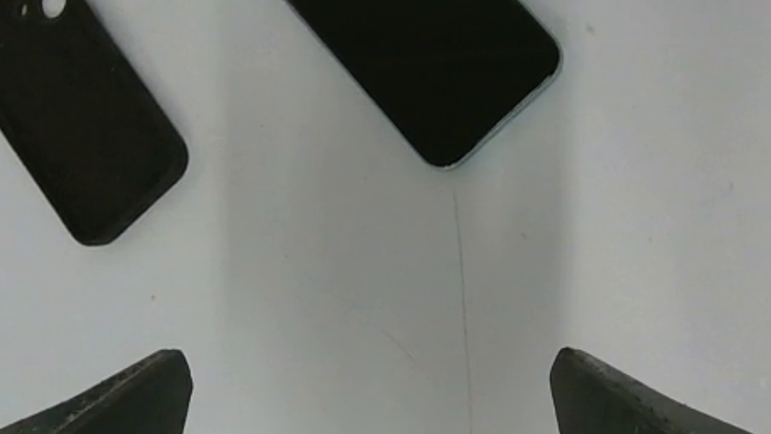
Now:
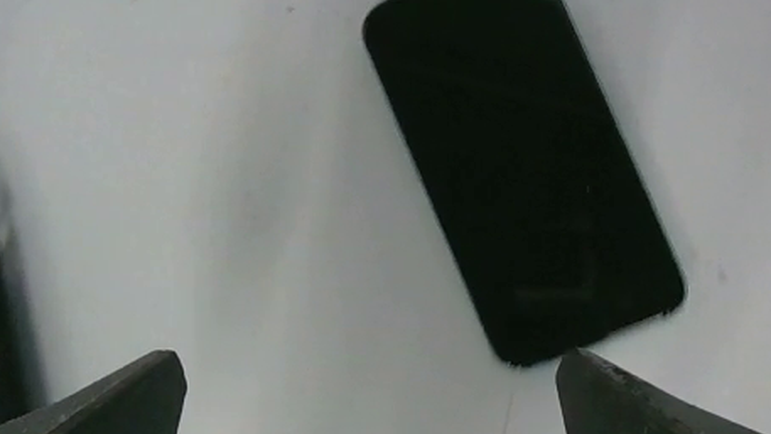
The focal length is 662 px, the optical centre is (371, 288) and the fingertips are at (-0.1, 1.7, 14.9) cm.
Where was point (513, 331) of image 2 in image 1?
[437, 140]
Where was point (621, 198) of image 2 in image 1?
out of view
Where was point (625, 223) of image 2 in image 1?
[494, 17]
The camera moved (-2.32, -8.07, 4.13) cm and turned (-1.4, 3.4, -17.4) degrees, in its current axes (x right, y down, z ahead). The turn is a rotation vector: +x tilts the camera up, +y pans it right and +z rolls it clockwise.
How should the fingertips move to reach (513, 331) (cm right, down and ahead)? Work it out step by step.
Same point in image 1: (437, 140)
Lens distortion: small
Corrected for the turn = (437, 140) rotated by (1.4, -3.4, 17.4) degrees = (442, 145)
Shift in y = 145 - 331 = -186 px
Pixels from centre = 145 - 288 = -143 px
Depth = (focal length * move down - pixels from centre * move ahead) / shift = (662 * (-8.07) - (-143) * 4.13) / (-186) = (-5342.34 - (-590.59)) / (-186) = -4751.75 / (-186) = 25.5 cm
Right of the camera = (x - centre x) * depth / focal length = (513 - 371) * 25.5 / 662 = 5.5 cm
Down from the camera = (y - centre y) * depth / focal length = (331 - 288) * 25.5 / 662 = 1.7 cm
Offset = (right, down, depth) - fingertips = (5.5, 1.7, 25.5) - (-0.1, 1.7, 14.9) = (5.6, 0.0, 10.6) cm
Between the fingers? no
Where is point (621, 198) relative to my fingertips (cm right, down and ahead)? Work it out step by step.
Same point in image 1: out of view, so can't triangulate
Depth ≈ 23.8 cm
Right of the camera = (x - centre x) * depth / focal length = (621 - 371) * 23.8 / 662 = 9.0 cm
Down from the camera = (y - centre y) * depth / focal length = (198 - 288) * 23.8 / 662 = -3.2 cm
Offset = (right, down, depth) - fingertips = (9.0, -3.2, 23.8) - (-0.1, 1.7, 14.9) = (9.1, -4.9, 8.9) cm
Between the fingers? no
